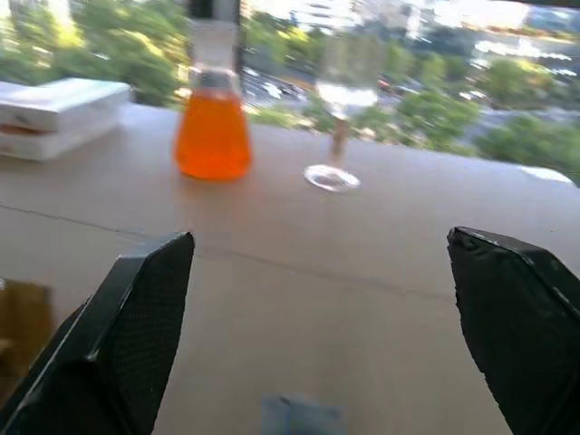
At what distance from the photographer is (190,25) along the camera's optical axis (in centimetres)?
35.9

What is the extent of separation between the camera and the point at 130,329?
0.063 m

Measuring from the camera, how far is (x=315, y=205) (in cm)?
39.4

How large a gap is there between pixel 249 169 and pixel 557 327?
41.3cm

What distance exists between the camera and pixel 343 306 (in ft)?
0.836

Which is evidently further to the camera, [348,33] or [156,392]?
[348,33]

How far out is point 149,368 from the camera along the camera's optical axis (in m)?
0.069

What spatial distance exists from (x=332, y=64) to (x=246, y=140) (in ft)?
0.412

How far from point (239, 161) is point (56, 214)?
18.9 centimetres

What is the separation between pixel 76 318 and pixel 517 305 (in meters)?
0.082

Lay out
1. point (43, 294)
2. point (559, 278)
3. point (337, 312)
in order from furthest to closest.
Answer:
point (337, 312)
point (43, 294)
point (559, 278)

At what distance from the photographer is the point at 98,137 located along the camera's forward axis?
50.8 centimetres

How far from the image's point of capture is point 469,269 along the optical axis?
3.48 inches

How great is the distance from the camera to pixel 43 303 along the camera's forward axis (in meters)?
0.192

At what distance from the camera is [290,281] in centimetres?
27.4

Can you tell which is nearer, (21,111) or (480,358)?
(480,358)

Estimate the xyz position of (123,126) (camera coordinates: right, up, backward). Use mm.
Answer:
(-253, 142, -559)

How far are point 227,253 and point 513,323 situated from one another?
0.246 m

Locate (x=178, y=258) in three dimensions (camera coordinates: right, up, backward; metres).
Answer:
(-0.026, -0.010, -0.088)

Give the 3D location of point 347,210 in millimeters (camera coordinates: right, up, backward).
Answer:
(67, 7, -387)

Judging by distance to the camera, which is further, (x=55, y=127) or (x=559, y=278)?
(x=55, y=127)

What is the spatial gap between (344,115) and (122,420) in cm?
36.1

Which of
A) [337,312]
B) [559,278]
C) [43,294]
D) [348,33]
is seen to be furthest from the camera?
[348,33]
